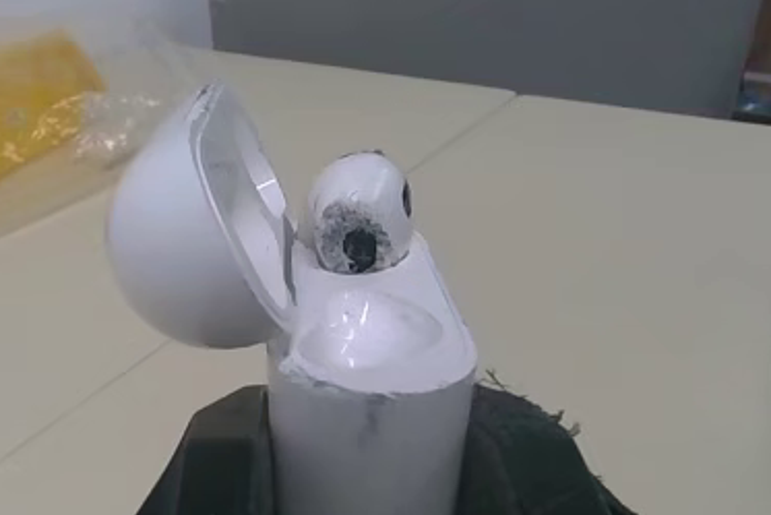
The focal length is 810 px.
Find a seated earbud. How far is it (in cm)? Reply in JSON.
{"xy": [358, 224], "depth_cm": 7.9}
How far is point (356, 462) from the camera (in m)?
0.07
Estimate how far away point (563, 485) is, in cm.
6.9
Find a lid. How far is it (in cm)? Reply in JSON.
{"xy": [201, 234], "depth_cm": 7.2}
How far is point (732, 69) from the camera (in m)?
0.75
